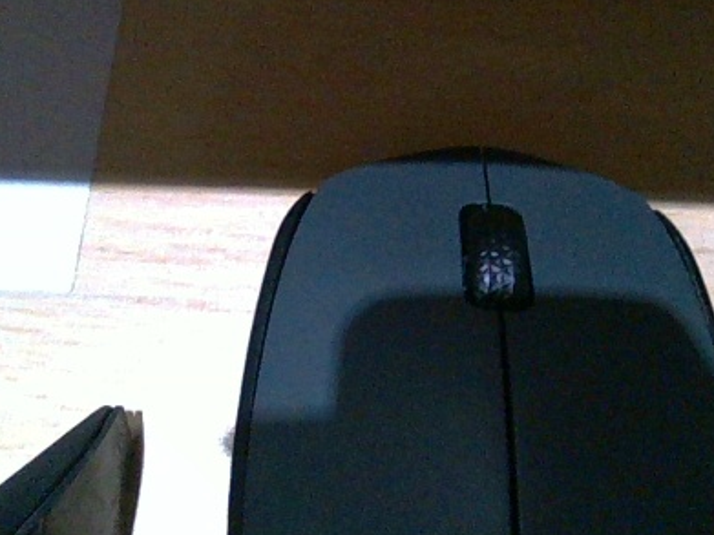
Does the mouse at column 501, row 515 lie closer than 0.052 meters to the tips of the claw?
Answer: Yes
